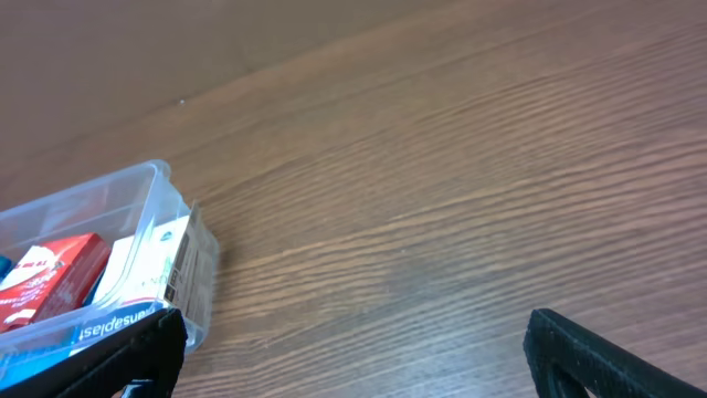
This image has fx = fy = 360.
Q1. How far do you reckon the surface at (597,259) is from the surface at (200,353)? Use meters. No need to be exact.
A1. 0.29

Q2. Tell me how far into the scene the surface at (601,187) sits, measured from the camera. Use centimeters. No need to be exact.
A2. 27

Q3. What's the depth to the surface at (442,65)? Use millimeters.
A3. 429

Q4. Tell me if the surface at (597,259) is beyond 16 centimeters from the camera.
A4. yes

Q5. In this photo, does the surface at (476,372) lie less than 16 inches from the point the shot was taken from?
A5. yes

